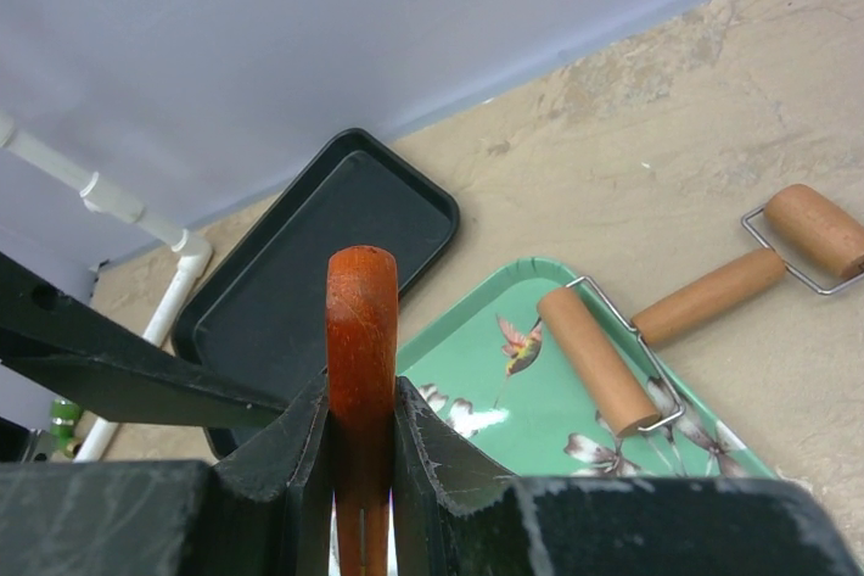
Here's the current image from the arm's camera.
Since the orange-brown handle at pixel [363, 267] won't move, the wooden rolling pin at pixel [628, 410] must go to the left in the image to meet it.
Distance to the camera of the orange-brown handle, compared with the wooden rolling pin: closer.
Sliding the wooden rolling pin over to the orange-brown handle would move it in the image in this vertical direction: up.
